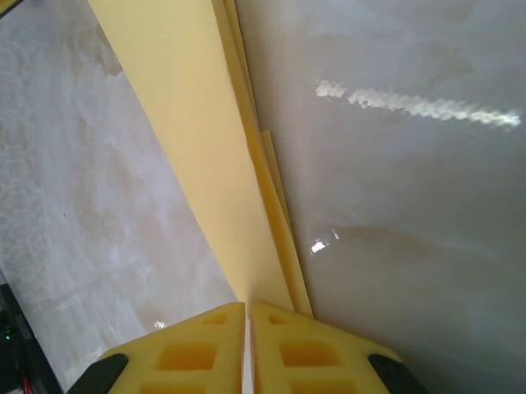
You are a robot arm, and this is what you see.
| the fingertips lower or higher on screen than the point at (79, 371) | higher |
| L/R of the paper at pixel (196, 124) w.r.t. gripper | left |
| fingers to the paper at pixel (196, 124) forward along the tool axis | 0.8 in |
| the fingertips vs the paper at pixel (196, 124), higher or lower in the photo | lower |
